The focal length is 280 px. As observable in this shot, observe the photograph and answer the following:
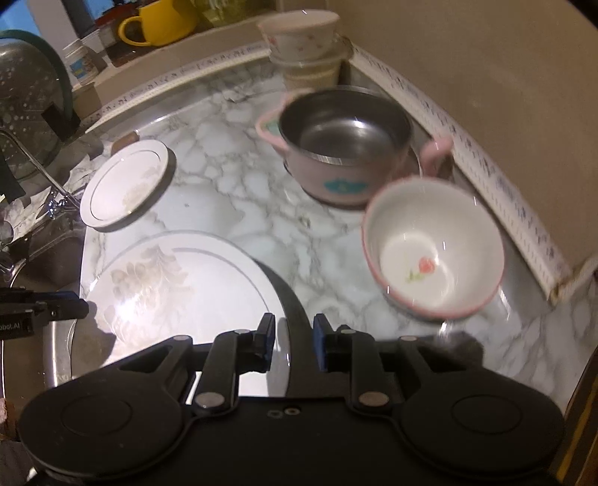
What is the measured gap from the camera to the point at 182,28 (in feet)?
0.984

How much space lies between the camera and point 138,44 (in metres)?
0.295

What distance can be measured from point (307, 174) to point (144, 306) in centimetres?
18.7

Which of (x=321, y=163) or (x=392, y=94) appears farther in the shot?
(x=392, y=94)

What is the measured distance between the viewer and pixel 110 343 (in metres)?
0.206

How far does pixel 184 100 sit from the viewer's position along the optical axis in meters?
0.393

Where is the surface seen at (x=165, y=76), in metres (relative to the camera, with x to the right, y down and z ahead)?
(-0.209, -0.292, 0.352)

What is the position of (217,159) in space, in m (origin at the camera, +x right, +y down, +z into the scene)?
(-0.097, -0.121, 0.331)

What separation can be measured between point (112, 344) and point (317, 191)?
237mm

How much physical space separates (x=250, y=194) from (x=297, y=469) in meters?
0.282

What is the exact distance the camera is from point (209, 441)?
0.143ft

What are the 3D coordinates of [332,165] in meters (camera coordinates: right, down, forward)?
(0.030, -0.070, 0.209)

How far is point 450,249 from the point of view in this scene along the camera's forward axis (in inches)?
8.70

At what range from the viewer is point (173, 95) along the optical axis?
377 mm

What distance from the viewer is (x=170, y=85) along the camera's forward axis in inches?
14.25

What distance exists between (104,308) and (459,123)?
38.4 cm

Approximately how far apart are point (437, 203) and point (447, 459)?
21.5 cm

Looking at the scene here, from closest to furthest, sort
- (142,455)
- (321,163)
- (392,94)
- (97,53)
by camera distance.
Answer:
(142,455)
(321,163)
(392,94)
(97,53)

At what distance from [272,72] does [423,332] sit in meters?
0.449

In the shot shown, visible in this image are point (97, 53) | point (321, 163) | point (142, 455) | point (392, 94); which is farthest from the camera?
point (97, 53)

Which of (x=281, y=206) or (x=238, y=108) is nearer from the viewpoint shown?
(x=281, y=206)

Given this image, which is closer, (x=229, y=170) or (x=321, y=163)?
(x=321, y=163)

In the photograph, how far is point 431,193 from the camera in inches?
8.16
